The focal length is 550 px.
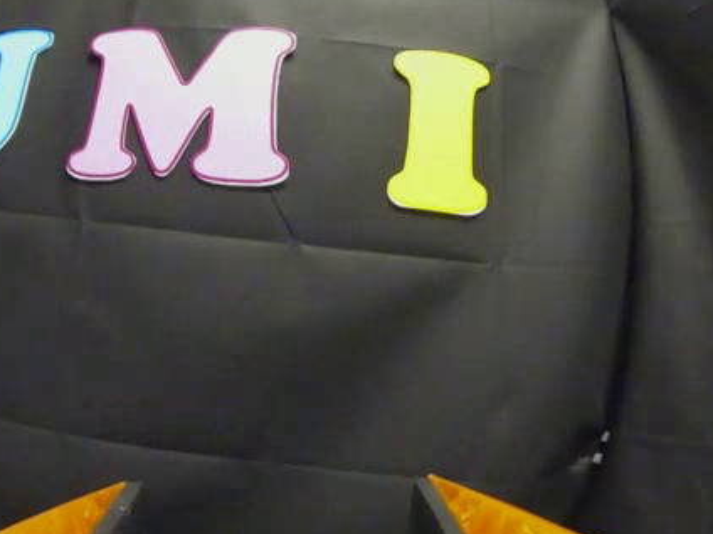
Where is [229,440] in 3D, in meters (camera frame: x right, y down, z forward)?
(-0.181, 0.297, 0.763)

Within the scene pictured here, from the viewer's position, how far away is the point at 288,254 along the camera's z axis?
2.645ft

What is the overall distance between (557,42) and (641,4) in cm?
21.3

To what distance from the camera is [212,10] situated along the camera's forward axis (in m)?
0.853

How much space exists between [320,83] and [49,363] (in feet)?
2.208

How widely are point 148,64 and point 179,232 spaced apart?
0.346 metres

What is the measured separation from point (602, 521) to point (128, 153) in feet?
3.551

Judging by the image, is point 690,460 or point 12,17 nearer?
point 690,460

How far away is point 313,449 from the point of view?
77.4 cm

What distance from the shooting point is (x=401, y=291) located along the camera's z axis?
81.6 centimetres

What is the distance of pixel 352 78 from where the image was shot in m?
0.855

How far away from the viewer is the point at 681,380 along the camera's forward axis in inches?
29.45

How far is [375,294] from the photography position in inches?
31.94

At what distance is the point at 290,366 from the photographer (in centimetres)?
78.6

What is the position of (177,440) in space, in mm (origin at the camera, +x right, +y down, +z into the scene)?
(-260, 301, 754)

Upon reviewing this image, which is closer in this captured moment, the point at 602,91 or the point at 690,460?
the point at 690,460

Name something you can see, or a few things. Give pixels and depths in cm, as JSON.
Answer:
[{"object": "black cloth wall", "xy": [271, 370], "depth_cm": 78.2}]
